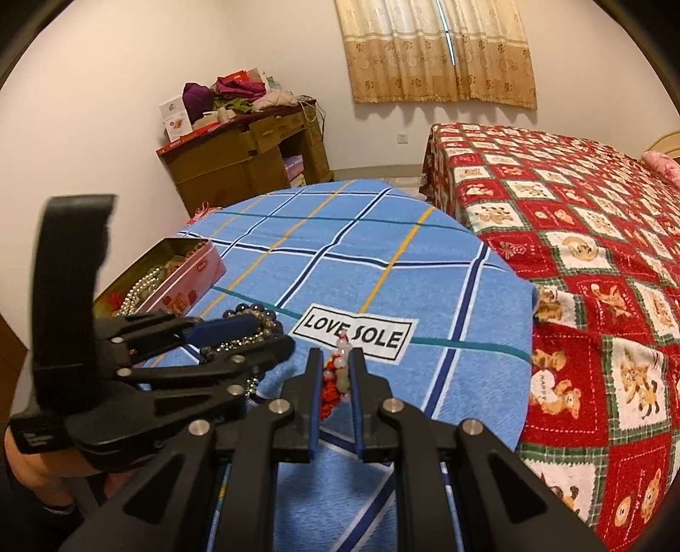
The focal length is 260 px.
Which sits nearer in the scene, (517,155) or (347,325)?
(347,325)

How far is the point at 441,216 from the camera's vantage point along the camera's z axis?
280 mm

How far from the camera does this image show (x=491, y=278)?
0.536 feet

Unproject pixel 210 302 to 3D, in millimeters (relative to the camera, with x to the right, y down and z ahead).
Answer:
(-136, 14, 270)

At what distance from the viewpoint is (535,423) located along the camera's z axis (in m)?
0.108

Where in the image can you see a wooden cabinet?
[246, 166]

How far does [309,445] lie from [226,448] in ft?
0.079

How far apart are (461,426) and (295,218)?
0.348 metres

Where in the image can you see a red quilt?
(573, 254)

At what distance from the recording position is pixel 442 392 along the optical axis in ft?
0.418

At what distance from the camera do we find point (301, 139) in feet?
5.444

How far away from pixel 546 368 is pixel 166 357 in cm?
32.9

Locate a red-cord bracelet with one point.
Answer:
(329,390)

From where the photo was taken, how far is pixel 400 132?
178.6 centimetres

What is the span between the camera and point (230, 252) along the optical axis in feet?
1.122

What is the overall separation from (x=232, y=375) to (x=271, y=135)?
1.369 metres

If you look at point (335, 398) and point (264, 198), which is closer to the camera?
point (335, 398)

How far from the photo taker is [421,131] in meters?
1.728

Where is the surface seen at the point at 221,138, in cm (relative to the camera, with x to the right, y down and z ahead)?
(-53.0, -72.9, 101.8)

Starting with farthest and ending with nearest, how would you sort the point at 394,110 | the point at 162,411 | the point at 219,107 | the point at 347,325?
the point at 394,110
the point at 219,107
the point at 347,325
the point at 162,411

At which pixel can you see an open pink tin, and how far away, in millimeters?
(186, 276), 261 millimeters
